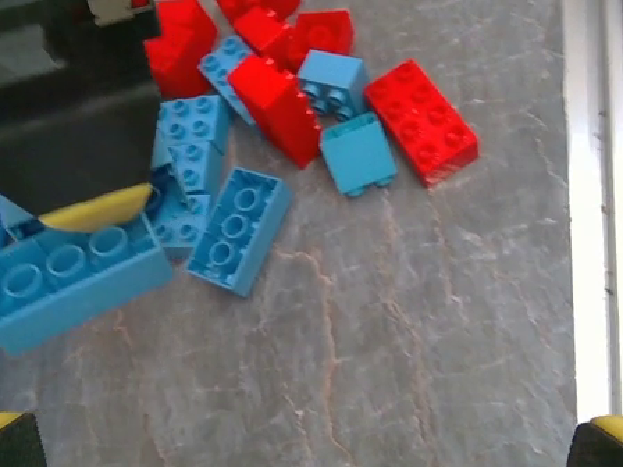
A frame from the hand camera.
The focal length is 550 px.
Which of the light-blue plastic brick at pixel (232, 246) or the light blue brick at pixel (331, 77) leaves more empty space between itself and the bottom of the image?
1: the light blue brick
2: the light-blue plastic brick
1: the light blue brick
Asked which side of the light-blue plastic brick at pixel (232, 246) the light blue brick at pixel (331, 77) is on, which answer would be the truth, left or right?
1: right
2: left
1: right
If a waterline drawn on the image rose steadily from its bottom edge, which of the light-blue plastic brick at pixel (232, 246) or the light blue brick at pixel (331, 77) would it reach last?
1: the light-blue plastic brick
2: the light blue brick
2: the light blue brick
Suppose the light-blue plastic brick at pixel (232, 246) slid a tiny bit left within the picture. Would its on-screen distance from the light blue brick at pixel (331, 77) grow?
1: no
2: yes
2: yes
Sharing only one half of the picture, left or right, which half would mostly show the red lego at pixel (440, 145)?
1: left
2: right
2: right
